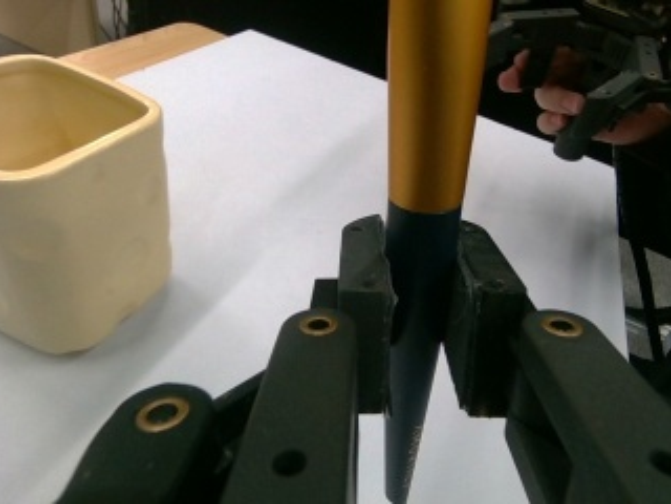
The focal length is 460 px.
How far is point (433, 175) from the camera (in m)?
0.079
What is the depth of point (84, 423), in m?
0.208
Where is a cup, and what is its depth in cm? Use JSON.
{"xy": [45, 219], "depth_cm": 16.8}
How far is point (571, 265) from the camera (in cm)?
38.0
